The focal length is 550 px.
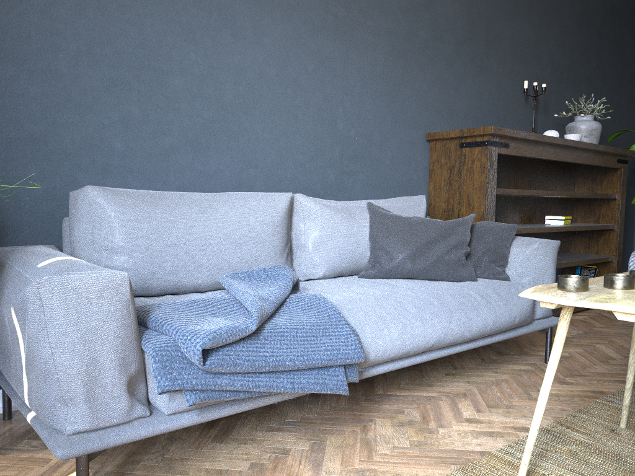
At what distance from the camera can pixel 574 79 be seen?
440 centimetres

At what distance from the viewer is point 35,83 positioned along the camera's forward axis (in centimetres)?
193

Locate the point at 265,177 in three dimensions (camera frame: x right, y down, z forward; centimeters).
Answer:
(-24, -33, 258)

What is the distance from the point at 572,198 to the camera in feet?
14.5

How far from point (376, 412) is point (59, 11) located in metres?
1.84

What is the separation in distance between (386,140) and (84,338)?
87.5 inches

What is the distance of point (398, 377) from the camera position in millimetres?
2385

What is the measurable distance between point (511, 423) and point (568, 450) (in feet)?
0.79

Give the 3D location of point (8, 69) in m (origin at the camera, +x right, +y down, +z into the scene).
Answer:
(-1.05, -0.61, 1.88)

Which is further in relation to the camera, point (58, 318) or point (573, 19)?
point (573, 19)

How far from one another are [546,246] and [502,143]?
30.7 inches

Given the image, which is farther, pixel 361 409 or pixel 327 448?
pixel 361 409

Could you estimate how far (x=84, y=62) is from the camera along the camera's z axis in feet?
6.67

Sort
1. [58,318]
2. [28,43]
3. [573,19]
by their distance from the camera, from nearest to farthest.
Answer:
[58,318] < [28,43] < [573,19]

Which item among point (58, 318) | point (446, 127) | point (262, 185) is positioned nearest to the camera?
point (58, 318)

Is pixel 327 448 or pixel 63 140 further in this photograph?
pixel 63 140

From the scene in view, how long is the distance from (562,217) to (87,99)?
10.5 feet

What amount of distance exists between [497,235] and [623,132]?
2.81 m

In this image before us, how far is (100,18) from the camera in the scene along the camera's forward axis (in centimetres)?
206

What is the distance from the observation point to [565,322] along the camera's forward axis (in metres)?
1.40

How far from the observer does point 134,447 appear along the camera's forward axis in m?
1.67

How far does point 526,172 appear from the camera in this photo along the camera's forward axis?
3961 millimetres

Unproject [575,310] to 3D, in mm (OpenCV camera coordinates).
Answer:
(1779, 441, 3787)
